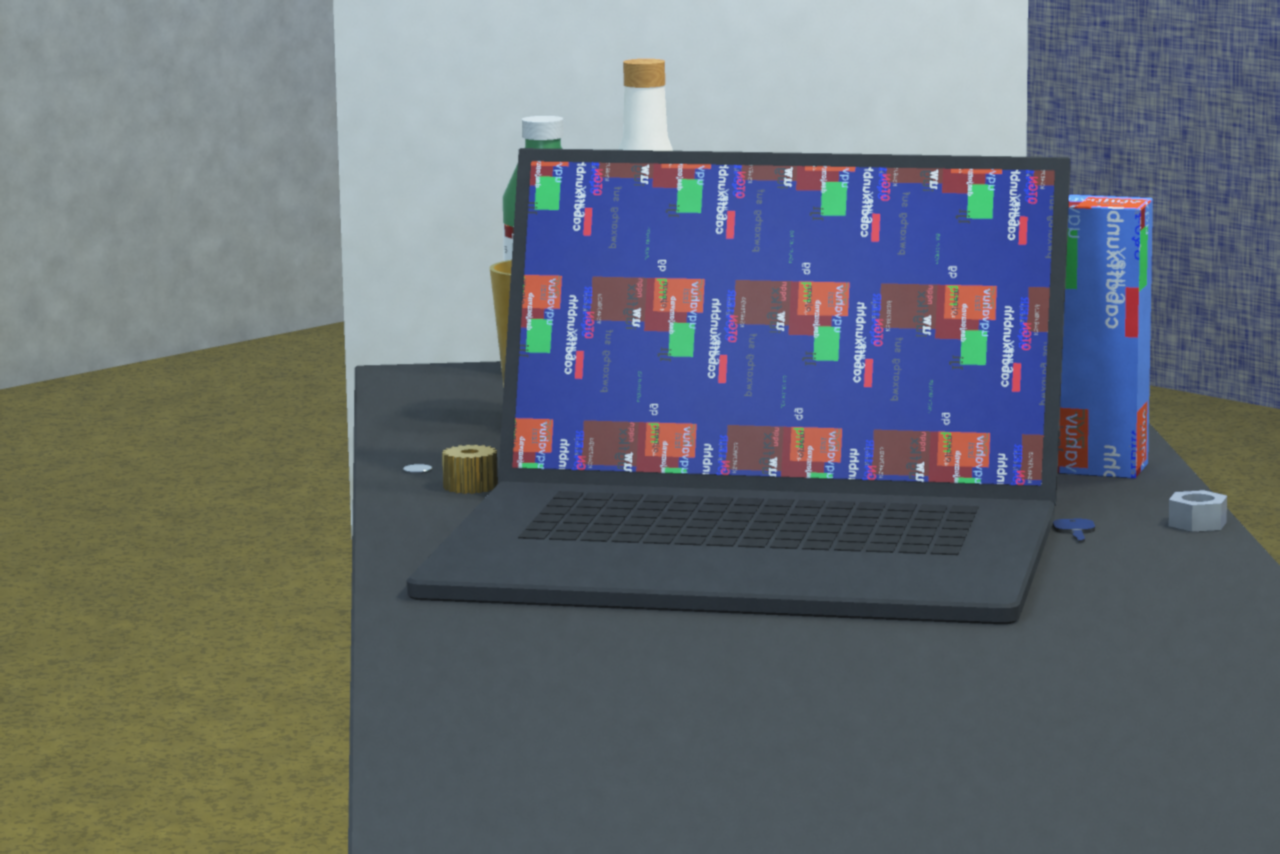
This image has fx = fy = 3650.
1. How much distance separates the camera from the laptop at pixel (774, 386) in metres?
That's 2.28 m.
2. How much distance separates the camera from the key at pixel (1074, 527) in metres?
That's 2.21 m.
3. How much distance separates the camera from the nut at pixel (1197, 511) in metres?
That's 2.21 m.
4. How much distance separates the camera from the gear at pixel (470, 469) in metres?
That's 2.32 m.
